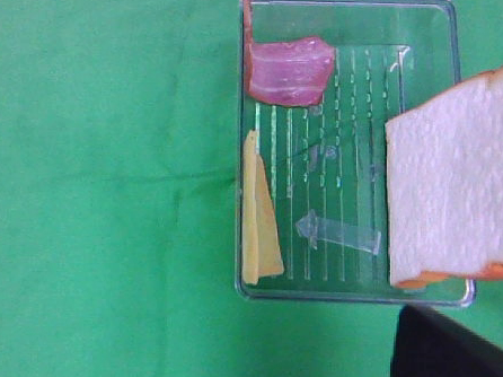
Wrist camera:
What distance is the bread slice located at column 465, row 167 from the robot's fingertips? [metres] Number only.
0.231
